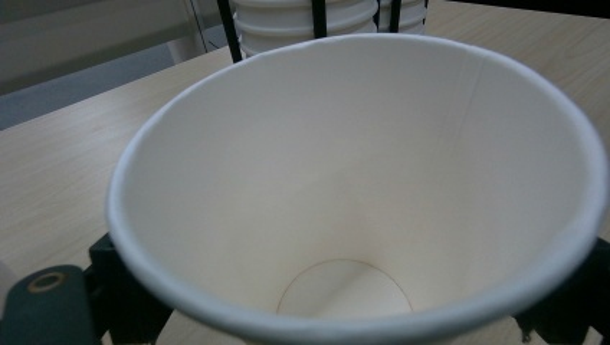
> depth of point x=99, y=187
8.7 inches.
> From point x=133, y=15, how far is point x=140, y=39?
3.3 inches.
> Can you see whether point x=274, y=28 or point x=140, y=39 is farther from the camera?
Point x=140, y=39.
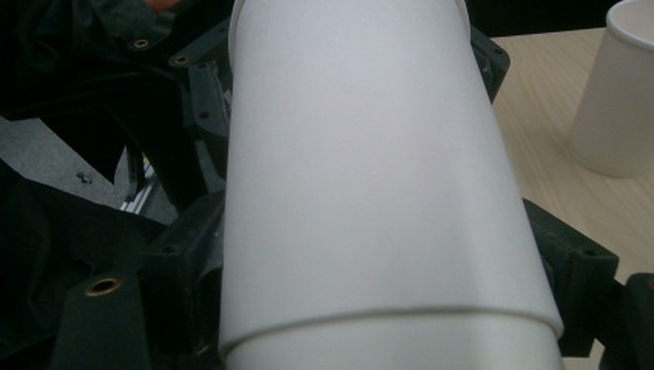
> depth of point x=579, y=309
2.7 inches.
> From point x=264, y=208, how far is point x=579, y=309?
2.6 inches.
